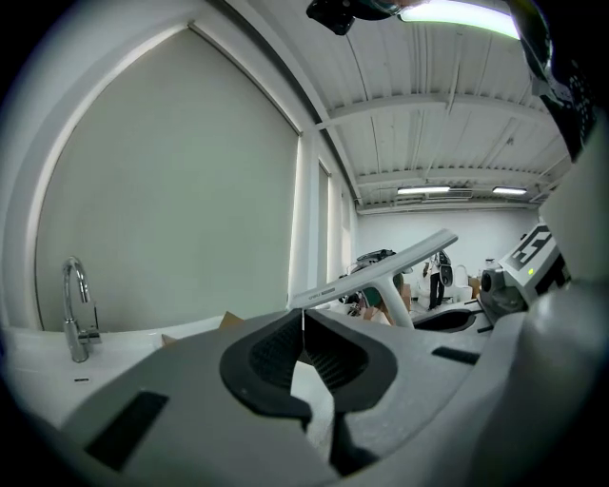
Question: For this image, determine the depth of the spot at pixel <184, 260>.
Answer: 0.546 metres

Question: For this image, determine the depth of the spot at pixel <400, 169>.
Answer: 2.292 metres

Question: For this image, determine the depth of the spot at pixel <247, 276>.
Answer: 0.882 metres

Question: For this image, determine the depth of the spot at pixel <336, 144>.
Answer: 1.704 metres

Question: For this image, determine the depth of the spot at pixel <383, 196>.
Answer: 3.175 metres

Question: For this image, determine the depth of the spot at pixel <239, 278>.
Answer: 0.824 metres

